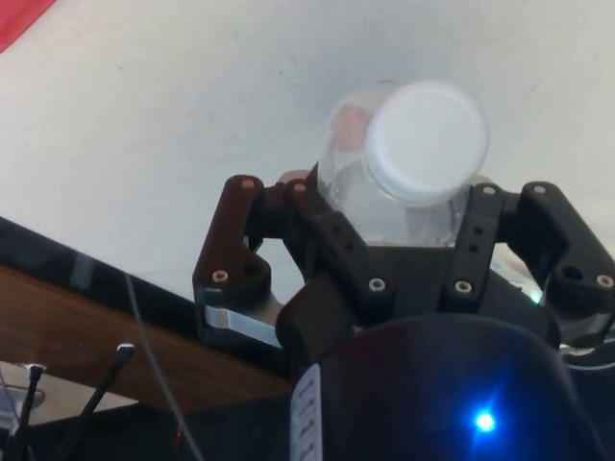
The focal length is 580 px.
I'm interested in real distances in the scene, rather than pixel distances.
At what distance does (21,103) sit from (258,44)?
8.41 inches

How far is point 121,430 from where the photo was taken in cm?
157.3

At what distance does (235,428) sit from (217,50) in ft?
3.599

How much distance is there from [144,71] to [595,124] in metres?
0.372

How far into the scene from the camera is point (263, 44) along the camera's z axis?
1.421ft

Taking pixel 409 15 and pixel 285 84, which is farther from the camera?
pixel 285 84

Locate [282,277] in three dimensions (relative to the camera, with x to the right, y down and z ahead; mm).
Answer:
(-35, 46, 752)

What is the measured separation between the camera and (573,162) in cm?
54.0

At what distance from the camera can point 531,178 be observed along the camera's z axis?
0.561 meters

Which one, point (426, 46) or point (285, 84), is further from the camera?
point (285, 84)

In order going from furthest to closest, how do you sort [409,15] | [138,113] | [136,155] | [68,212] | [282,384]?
[282,384] → [68,212] → [136,155] → [138,113] → [409,15]

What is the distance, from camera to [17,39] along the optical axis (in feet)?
1.426

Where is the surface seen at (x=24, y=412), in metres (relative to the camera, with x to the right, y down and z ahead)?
(-0.555, 0.334, 1.149)

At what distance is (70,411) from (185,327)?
78.1 cm

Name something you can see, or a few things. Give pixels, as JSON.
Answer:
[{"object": "white cap", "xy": [428, 143]}]

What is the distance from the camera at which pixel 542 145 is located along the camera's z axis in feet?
1.707

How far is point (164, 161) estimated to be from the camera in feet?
1.822

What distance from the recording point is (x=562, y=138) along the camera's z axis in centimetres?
51.2
